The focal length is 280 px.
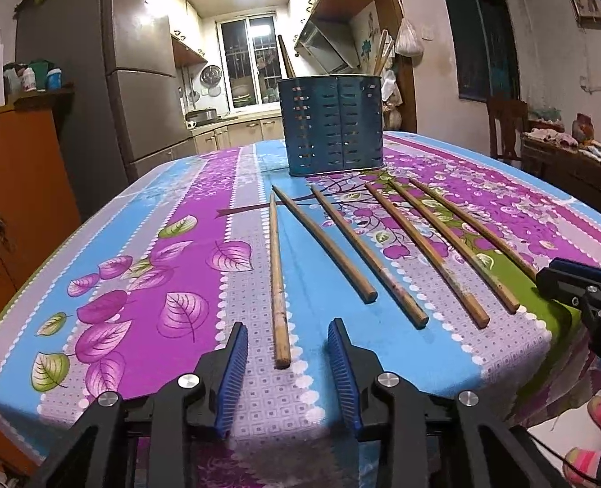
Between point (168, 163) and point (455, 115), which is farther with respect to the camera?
point (455, 115)

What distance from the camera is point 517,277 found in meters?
0.15

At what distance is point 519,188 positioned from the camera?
307mm

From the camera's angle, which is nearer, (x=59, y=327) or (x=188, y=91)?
(x=59, y=327)

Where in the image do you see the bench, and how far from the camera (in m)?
(179, 272), 0.200 m

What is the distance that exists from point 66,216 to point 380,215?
997mm

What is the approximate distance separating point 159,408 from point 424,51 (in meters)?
1.91

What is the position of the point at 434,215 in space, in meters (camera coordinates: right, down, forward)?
(0.123, -0.027, 0.233)

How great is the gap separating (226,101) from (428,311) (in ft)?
12.27

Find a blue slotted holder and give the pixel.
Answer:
(334, 124)

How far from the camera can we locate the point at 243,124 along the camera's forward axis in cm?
300.8

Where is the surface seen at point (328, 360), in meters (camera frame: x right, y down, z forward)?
(0.013, 0.054, 0.121)

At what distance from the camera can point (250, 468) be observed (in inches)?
3.51

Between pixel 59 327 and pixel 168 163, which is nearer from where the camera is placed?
pixel 59 327

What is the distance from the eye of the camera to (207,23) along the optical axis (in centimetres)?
264.5

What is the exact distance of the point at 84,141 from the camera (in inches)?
29.16

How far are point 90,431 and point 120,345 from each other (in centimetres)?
10.2

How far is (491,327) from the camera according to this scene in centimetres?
12.0

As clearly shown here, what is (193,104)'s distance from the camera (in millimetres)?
3096
